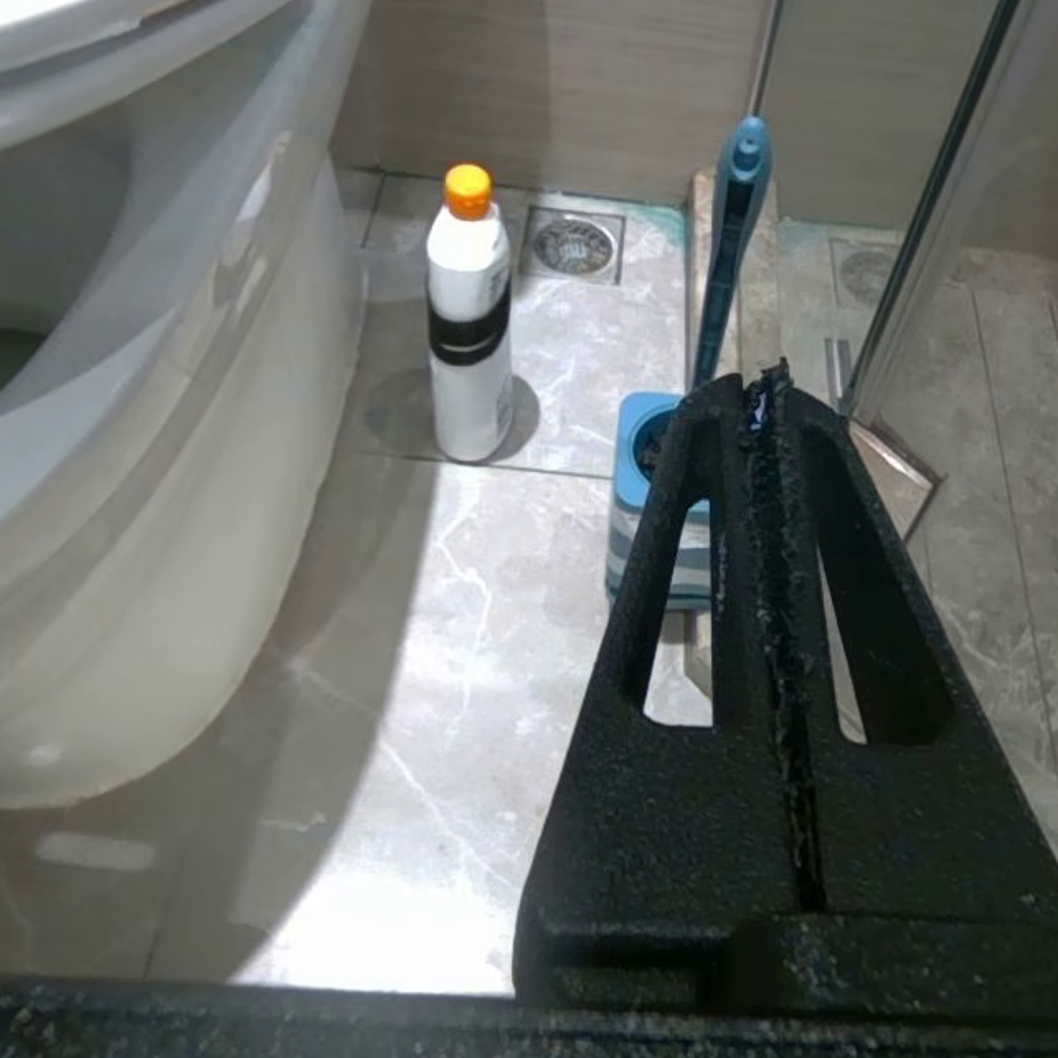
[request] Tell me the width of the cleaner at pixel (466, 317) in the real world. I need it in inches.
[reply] roughly 2.4 inches
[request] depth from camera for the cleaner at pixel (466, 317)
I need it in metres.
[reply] roughly 0.776 metres
